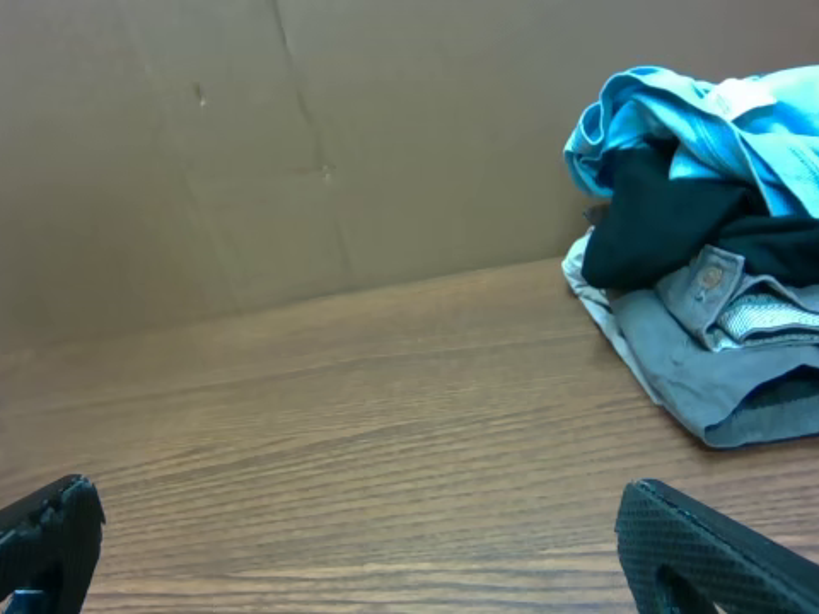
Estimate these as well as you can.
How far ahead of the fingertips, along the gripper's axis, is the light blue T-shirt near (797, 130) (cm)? 27.6
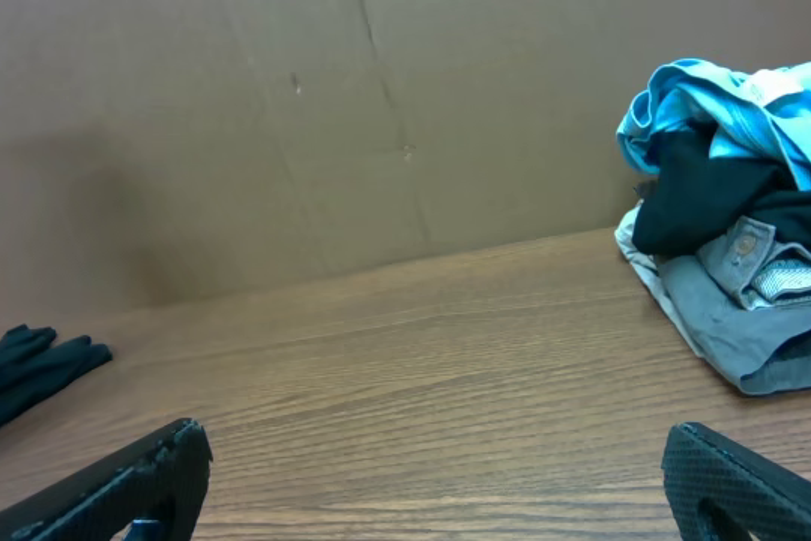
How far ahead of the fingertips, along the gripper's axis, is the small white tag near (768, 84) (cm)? 29.5
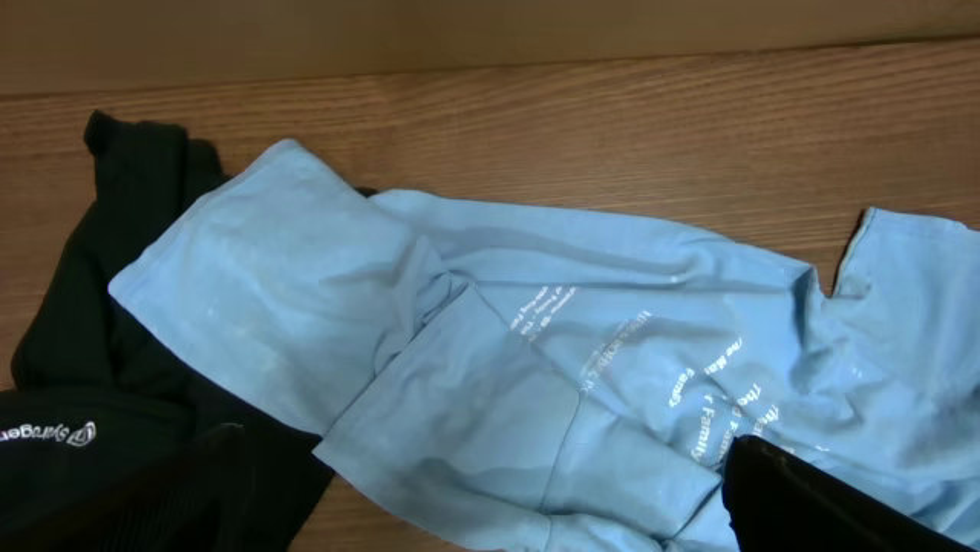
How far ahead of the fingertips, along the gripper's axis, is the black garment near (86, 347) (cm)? 21.4
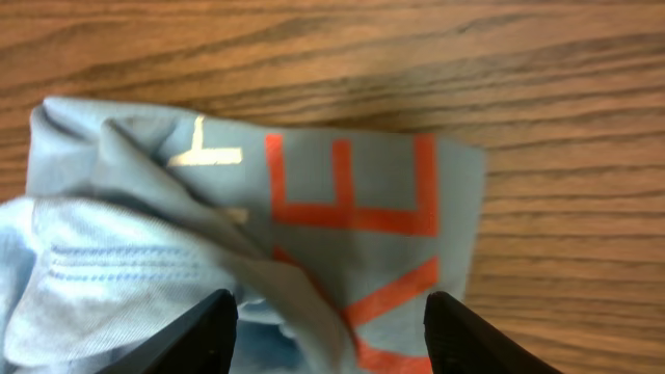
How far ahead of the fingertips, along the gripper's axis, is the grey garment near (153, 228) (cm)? 2.5
